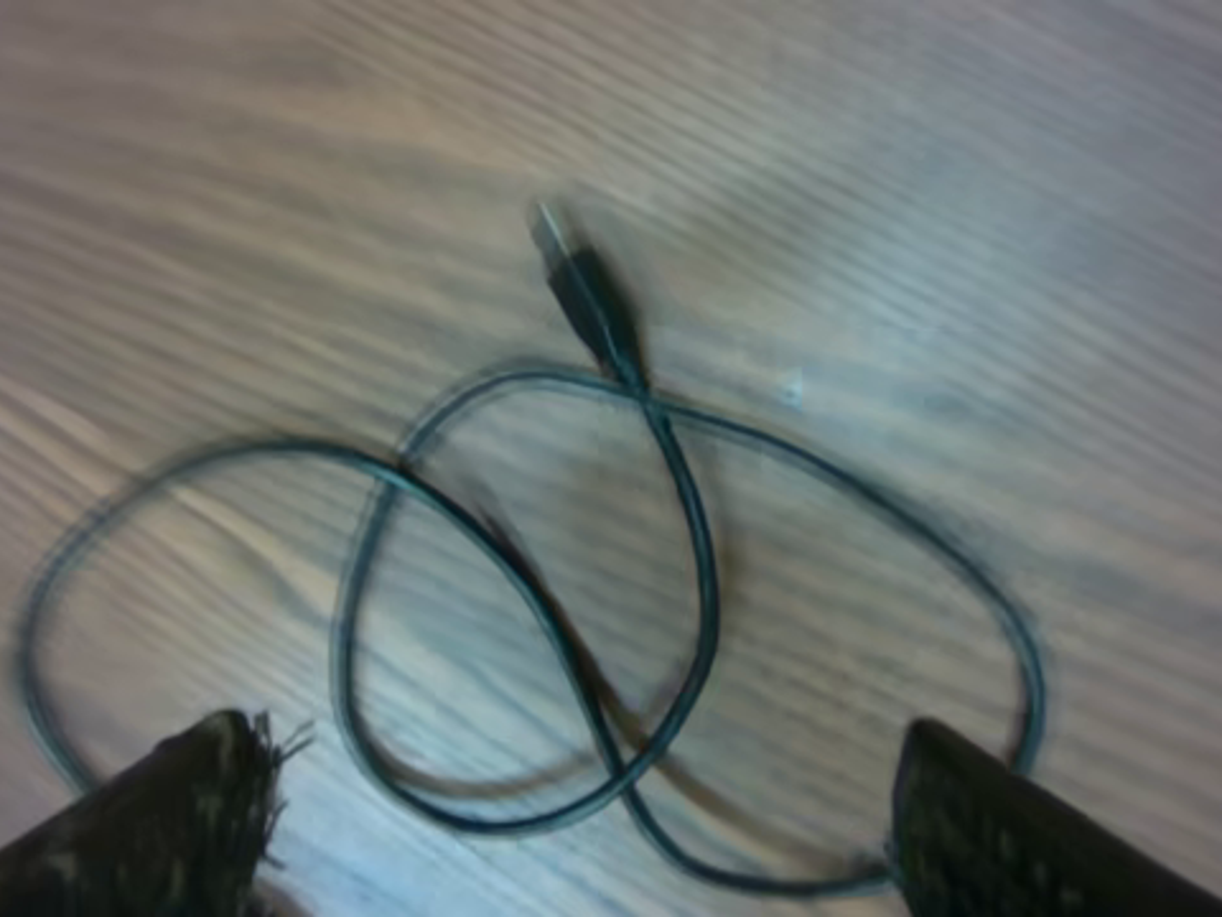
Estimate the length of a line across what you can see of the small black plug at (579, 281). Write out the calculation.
Physical size ≈ 5.3 cm
Edge pixels: (536, 208), (643, 387)
Size in pixels = √((643 - 536)² + (387 - 208)²) = 209 px
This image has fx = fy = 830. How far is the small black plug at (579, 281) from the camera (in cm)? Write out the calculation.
Distance = focal length × physical size / size in pixels = 830 × 5.3 / 209 = 21.0 cm
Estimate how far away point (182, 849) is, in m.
0.075
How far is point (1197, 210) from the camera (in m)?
0.187
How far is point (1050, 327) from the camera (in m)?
0.194
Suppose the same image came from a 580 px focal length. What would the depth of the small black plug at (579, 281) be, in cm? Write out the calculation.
Distance = focal length × physical size / size in pixels = 580 × 5.3 / 209 = 14.7 cm
